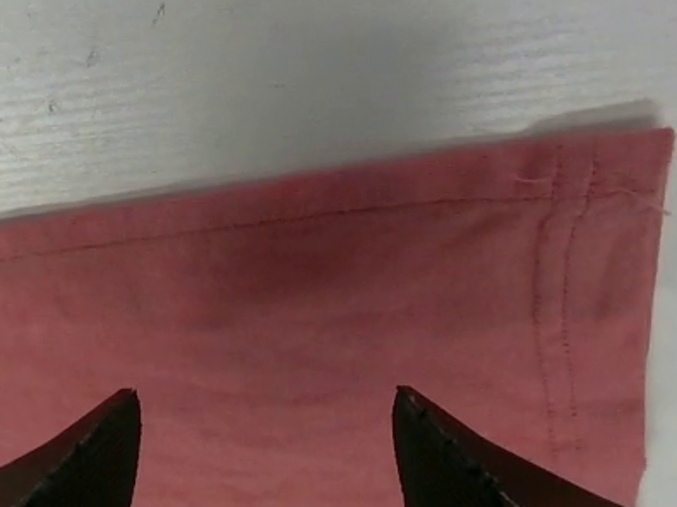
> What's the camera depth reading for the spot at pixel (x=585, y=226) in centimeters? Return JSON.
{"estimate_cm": 14.6}
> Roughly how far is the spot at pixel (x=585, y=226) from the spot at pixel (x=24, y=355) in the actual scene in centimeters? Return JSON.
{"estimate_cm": 13.5}
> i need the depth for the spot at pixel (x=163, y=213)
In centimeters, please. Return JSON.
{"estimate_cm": 14.1}
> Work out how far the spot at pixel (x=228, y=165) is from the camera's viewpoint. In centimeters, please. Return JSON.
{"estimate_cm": 13.8}
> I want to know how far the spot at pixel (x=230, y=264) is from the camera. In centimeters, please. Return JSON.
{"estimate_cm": 15.0}
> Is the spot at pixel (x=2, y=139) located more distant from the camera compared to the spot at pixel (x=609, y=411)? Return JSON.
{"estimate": false}
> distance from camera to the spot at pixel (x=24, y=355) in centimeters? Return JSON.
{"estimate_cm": 16.3}
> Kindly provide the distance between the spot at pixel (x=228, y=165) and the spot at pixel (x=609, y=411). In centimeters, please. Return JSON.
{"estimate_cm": 11.9}
